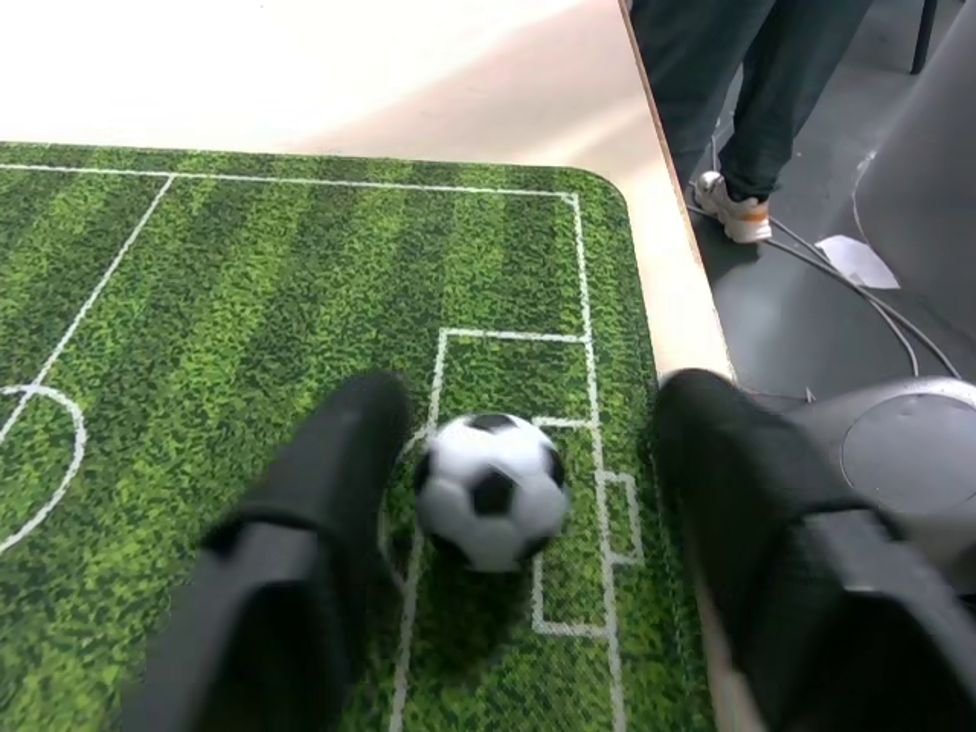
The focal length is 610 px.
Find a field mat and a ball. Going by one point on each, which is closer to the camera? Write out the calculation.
Field mat: pixel (273, 290), depth: about 13.5 cm
Ball: pixel (490, 490), depth: about 8.9 cm
Depths: 8.9 < 13.5
Closer to the camera: ball
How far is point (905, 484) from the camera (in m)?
0.27
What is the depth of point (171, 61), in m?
0.22
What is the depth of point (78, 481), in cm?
10.4
